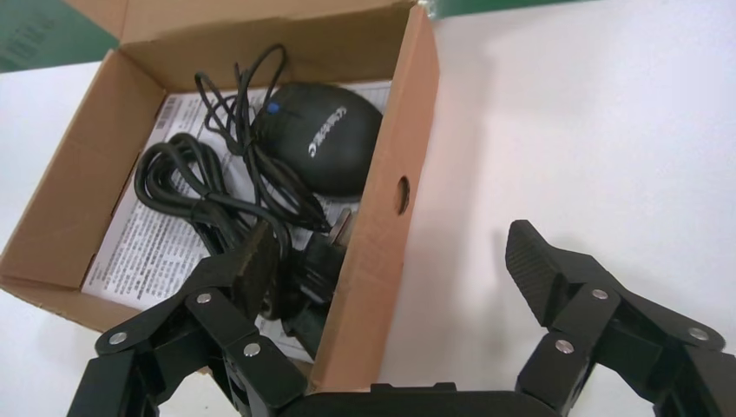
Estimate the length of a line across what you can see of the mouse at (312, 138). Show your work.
True size ~ 5.6 cm
Opposite edges: (302, 180), (327, 84)
Apparent size = sqrt((327 - 302)**2 + (180 - 84)**2) = 99 px
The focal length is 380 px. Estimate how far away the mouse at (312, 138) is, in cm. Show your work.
Depth = focal length * true size / apparent size = 380 * 5.6 / 99 = 21.5 cm
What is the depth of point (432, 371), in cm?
17.9
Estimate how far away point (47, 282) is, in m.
0.26
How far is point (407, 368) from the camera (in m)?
0.18
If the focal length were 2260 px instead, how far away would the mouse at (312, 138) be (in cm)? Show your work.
Depth = focal length * true size / apparent size = 2260 * 5.6 / 99 = 127.8 cm
